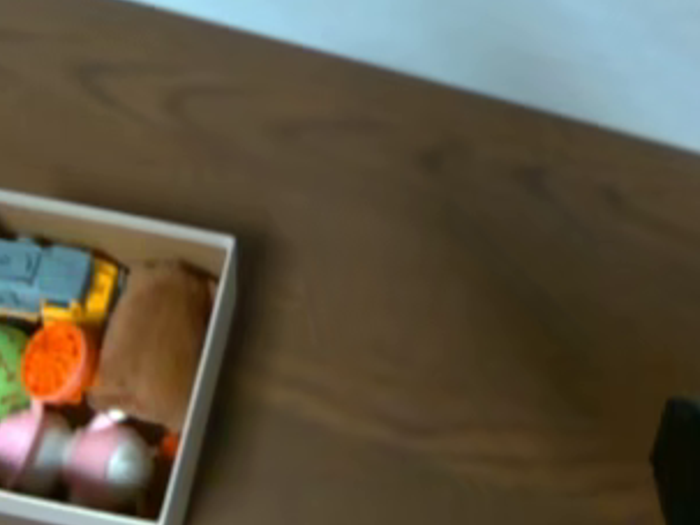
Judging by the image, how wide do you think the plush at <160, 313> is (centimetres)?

About 6.5 centimetres, judging by the image.

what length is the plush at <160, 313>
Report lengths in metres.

Best guess, 0.104 metres.

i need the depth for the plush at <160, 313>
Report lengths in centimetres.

About 49.8 centimetres from the camera.

